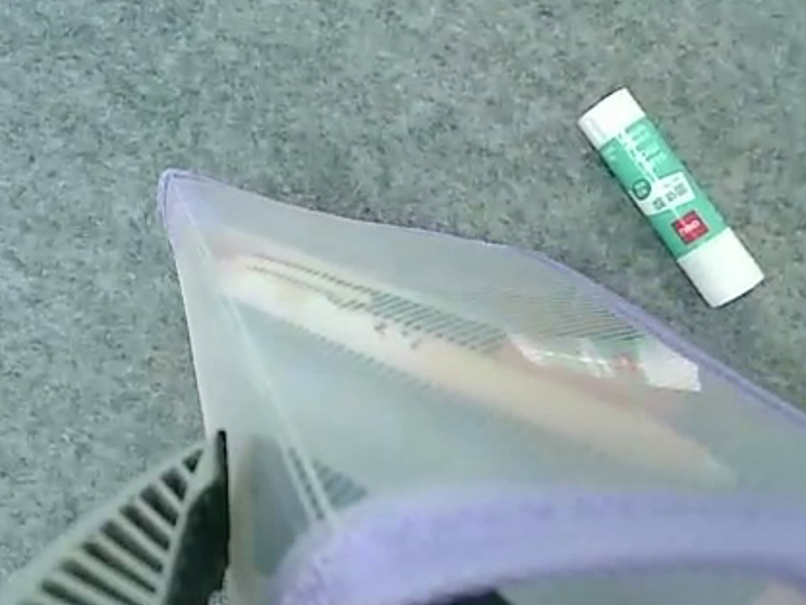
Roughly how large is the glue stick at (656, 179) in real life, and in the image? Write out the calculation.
True size ≈ 8.0 cm
Endpoints: (601, 103), (741, 295)
Size in pixels = √((741 − 601)² + (295 − 103)²) = 238 px
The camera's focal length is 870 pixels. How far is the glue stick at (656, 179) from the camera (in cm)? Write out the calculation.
Depth = focal length × true size ÷ size in pixels = 870 × 8.0 ÷ 238 = 29.2 cm
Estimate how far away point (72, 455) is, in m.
0.29
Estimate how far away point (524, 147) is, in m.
0.32
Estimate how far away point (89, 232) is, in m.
0.30
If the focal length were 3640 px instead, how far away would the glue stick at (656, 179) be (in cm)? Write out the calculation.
Depth = focal length × true size ÷ size in pixels = 3640 × 8.0 ÷ 238 = 122.4 cm
